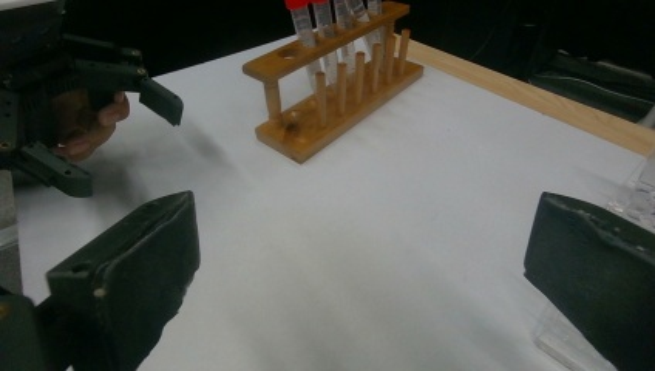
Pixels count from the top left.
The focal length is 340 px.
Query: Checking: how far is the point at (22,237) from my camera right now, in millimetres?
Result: 272 mm
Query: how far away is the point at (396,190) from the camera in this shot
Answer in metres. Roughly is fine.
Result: 0.30 m
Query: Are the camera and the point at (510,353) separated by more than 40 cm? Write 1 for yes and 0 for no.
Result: 0
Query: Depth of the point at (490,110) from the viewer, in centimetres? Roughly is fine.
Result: 39 cm
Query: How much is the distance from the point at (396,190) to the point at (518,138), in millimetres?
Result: 156 mm
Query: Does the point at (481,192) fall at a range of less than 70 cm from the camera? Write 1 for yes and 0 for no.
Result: 1
